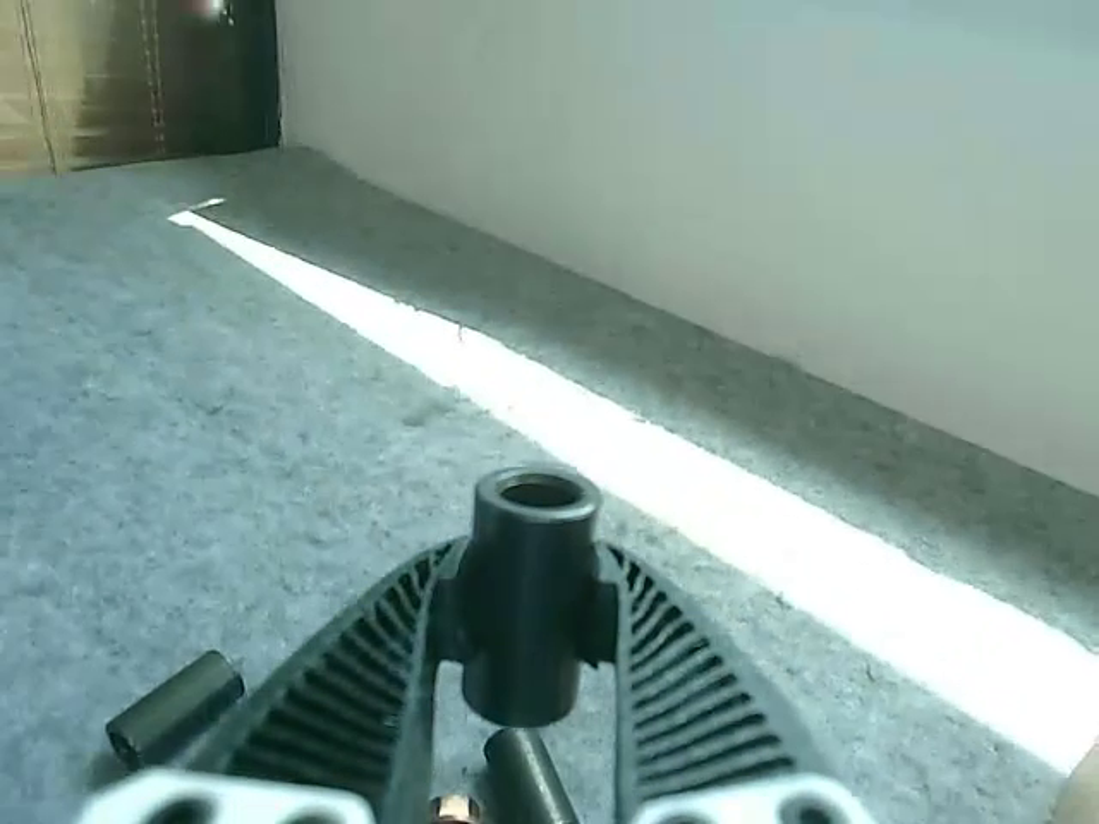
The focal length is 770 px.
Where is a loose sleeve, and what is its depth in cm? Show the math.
Pixel: (174, 708)
Endpoints: (157, 687), (194, 737)
Apparent size = √((194 − 157)² + (737 − 687)²) = 62 px
Physical size ≈ 1.8 cm
Distance from the camera = focal length × physical size ÷ apparent size = 770 × 1.8 ÷ 62 = 22.4 cm
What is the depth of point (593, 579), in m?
0.115
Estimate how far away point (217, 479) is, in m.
0.327
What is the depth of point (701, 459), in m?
0.392
